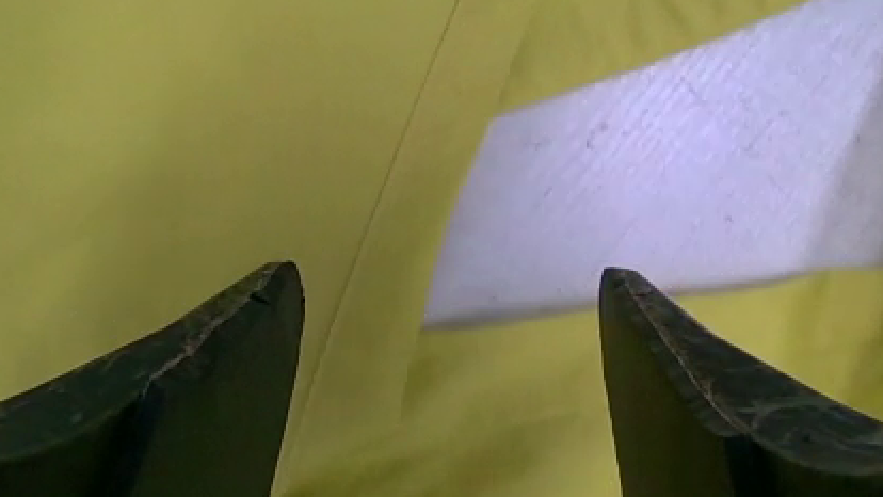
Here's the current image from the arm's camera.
Input: distance camera the yellow cloth @ (182, 5)
Reply in plain English.
Output: 0.209 metres or so.
Input: State whether the yellow cloth @ (182, 5) appears left or right of the gripper. Reply in plain English.
Output: Left for the yellow cloth @ (182, 5).
